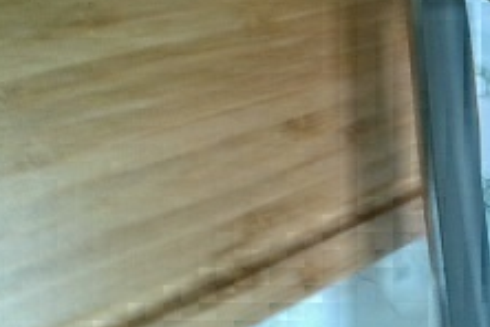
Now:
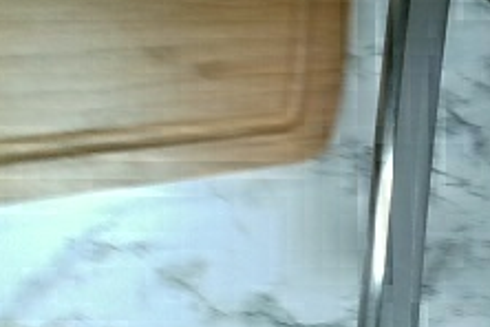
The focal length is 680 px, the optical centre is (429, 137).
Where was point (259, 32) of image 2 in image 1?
[394, 75]
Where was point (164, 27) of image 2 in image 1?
[301, 92]
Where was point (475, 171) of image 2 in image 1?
out of view
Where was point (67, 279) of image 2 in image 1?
out of view
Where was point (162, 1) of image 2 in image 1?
[293, 59]
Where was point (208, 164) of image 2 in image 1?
[374, 247]
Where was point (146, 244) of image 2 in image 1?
out of view
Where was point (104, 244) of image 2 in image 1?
out of view
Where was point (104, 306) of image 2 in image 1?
out of view
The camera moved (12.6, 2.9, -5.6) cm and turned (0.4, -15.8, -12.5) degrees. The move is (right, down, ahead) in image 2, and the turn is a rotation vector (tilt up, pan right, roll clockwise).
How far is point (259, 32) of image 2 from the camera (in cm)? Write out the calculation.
Same point in image 1: (394, 75)
Lens distortion: small
Corrected for the turn = (394, 75) rotated by (-0.4, 15.8, 12.5) degrees = (597, 93)
Shift in x = 597 - 259 = 338 px
Pixels from centre = 597 - 429 = 168 px
Depth = (focal length * move right - pixels from centre * move ahead) / shift = (680 * 12.6 - 168 * (-5.6)) / 338 = (8568 - (-940.8)) / 338 = 9508.8 / 338 = 28.1 cm
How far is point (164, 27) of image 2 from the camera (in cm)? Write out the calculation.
Same point in image 1: (301, 92)
Lens distortion: small
Corrected for the turn = (301, 92) rotated by (-0.4, 15.8, 12.5) degrees = (501, 91)
Shift in x = 501 - 164 = 337 px
Pixels from centre = 501 - 429 = 72 px
Depth = (focal length * move right - pixels from centre * move ahead) / shift = (680 * 12.6 - 72 * (-5.6)) / 337 = (8568 - (-403.2)) / 337 = 8971.2 / 337 = 26.6 cm
